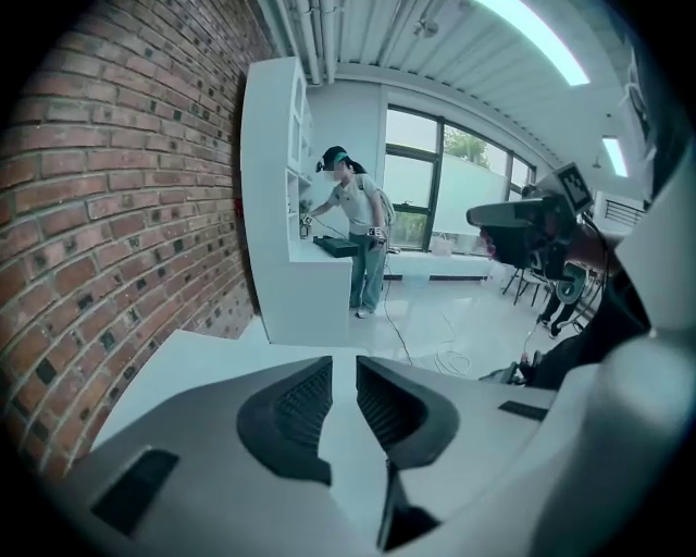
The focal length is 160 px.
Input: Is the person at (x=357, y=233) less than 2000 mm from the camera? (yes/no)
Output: yes
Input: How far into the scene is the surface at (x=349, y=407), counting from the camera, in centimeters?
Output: around 26.4 cm
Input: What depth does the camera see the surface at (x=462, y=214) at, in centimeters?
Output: around 244.9 cm
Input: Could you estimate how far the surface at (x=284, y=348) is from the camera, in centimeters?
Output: around 37.9 cm
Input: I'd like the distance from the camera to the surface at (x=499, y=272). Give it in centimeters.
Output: around 228.5 cm
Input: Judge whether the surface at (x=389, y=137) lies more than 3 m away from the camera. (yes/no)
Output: no
